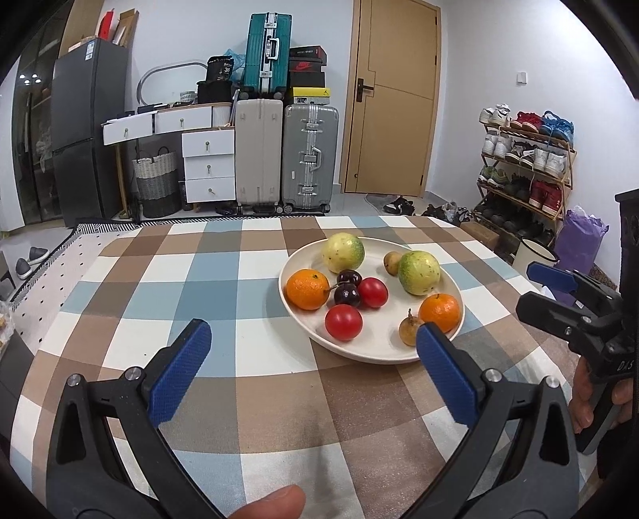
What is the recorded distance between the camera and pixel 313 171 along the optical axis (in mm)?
1505

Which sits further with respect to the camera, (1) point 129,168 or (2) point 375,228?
(1) point 129,168

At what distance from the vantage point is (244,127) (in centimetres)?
130.7

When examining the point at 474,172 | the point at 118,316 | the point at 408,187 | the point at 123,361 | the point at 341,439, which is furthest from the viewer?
the point at 408,187

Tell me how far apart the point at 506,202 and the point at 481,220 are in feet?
0.808

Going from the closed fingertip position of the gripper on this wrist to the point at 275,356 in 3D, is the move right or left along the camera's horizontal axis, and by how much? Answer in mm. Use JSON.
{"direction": "left", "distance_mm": 30}

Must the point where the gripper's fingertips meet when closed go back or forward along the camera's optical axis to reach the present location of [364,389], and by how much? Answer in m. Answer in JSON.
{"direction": "forward", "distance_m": 0.034}

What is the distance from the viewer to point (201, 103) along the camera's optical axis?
1.185 metres

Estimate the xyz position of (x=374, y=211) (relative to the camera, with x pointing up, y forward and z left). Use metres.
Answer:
(0.295, 1.801, -0.464)

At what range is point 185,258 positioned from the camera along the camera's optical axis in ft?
0.986

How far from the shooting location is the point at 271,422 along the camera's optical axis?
0.136 m

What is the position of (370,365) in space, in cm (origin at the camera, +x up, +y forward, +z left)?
(-9.6, 18.5, -4.8)

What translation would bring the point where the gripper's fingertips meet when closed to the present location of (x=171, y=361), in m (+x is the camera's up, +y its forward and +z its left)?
(-0.004, -0.061, 0.049)

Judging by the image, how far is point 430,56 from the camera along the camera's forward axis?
155.4 centimetres

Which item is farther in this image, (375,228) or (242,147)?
(242,147)

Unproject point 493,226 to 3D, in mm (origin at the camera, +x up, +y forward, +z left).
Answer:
(153, 1261, -1162)

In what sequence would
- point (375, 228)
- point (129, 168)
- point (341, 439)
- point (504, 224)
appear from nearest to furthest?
1. point (341, 439)
2. point (375, 228)
3. point (504, 224)
4. point (129, 168)

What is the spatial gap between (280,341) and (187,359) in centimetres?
13.0

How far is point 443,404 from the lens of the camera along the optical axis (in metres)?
0.146

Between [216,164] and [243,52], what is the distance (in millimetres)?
911

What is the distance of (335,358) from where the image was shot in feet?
0.626

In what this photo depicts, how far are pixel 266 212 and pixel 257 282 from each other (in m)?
1.358

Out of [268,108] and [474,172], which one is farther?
[474,172]

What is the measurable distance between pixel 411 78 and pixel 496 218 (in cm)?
144.0

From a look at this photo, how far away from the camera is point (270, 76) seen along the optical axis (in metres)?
1.209

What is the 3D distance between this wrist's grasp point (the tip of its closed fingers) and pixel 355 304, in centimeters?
10.8

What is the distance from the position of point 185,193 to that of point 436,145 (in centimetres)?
225.2
